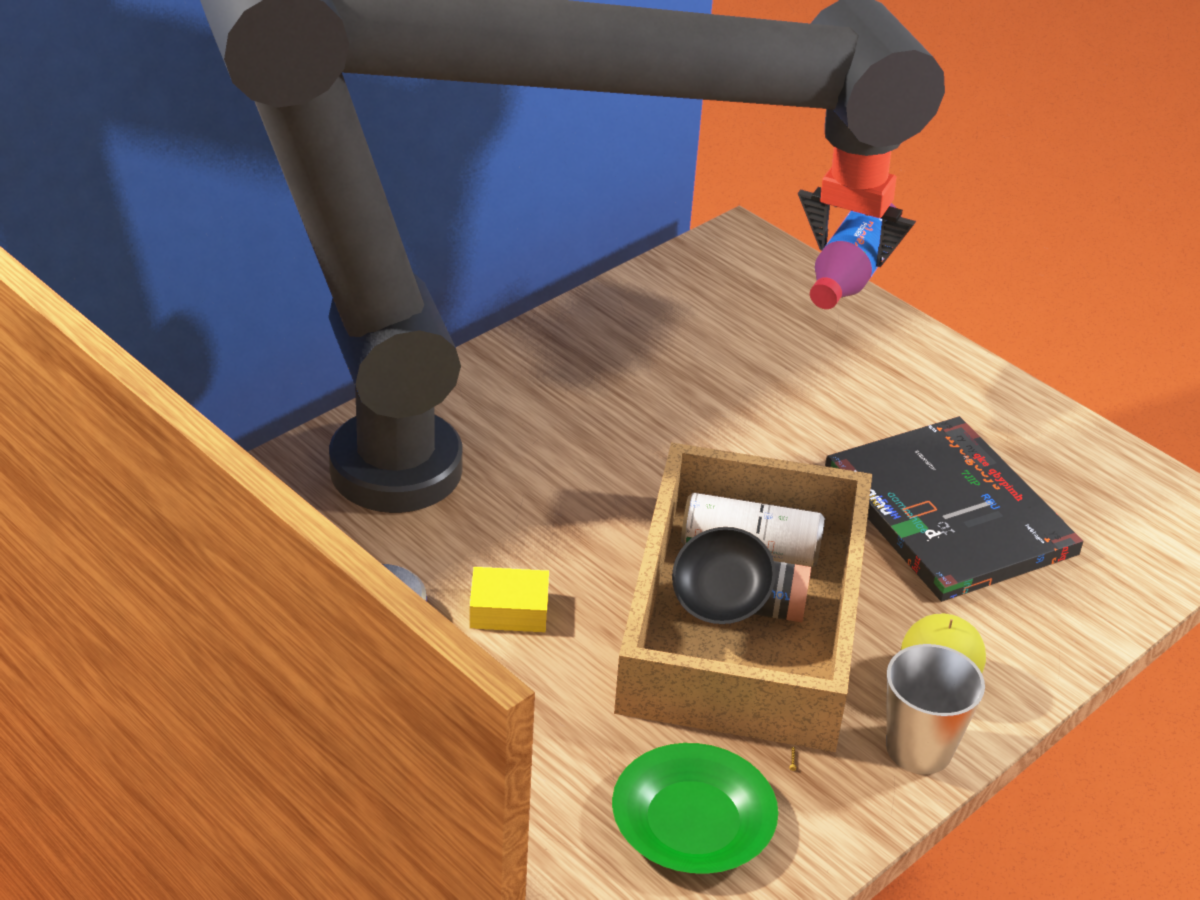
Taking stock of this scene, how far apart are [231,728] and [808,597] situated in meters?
0.70

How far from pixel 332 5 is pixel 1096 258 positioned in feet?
7.54

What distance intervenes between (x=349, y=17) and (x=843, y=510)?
0.69 meters

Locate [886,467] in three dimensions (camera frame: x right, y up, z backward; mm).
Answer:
(295, -18, -1977)

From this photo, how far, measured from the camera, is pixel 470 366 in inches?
82.83

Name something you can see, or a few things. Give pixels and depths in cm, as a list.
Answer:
- bowl (723,575): 179.0 cm
- plate (695,808): 164.0 cm

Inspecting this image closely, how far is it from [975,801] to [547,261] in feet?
3.01

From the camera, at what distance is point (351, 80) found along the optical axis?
193.7 centimetres

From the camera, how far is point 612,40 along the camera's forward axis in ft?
5.54

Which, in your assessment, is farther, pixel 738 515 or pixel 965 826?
pixel 965 826

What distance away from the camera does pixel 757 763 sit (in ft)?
5.54

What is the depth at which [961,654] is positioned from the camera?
5.504 feet

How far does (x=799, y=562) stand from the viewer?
185.6cm

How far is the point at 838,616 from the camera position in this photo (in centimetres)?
180.0

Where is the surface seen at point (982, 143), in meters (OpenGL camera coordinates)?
(0.770, 0.617, -3.864)

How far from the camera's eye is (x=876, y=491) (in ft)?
6.39

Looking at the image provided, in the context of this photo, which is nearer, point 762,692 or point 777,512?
point 762,692
